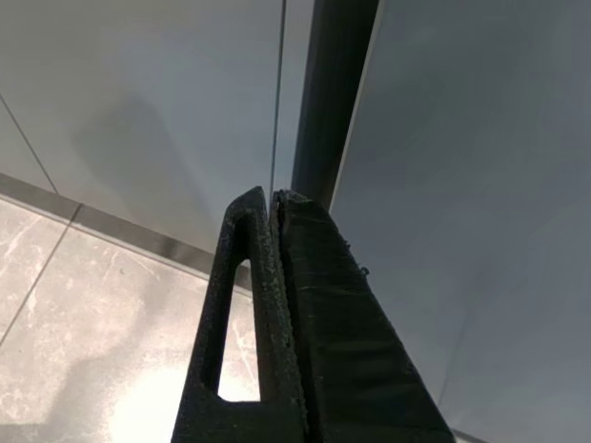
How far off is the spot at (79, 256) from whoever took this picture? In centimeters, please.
91 centimeters
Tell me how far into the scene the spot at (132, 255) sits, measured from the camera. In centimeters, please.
92 centimeters
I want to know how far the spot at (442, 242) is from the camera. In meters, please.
0.40 meters
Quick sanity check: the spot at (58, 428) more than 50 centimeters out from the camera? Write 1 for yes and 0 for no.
1
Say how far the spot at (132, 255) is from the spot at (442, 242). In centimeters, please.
63 centimeters
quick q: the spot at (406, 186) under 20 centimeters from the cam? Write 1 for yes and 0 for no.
0
